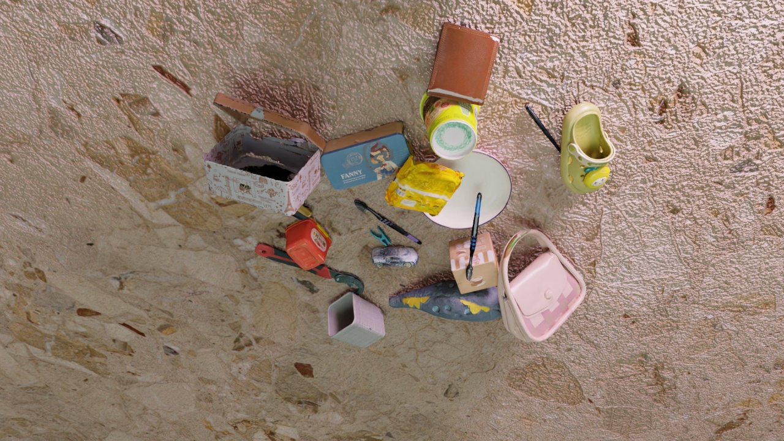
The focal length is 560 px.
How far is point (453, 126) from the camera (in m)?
0.937
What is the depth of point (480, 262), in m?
1.183
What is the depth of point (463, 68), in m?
0.929
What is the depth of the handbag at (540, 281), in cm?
120.5
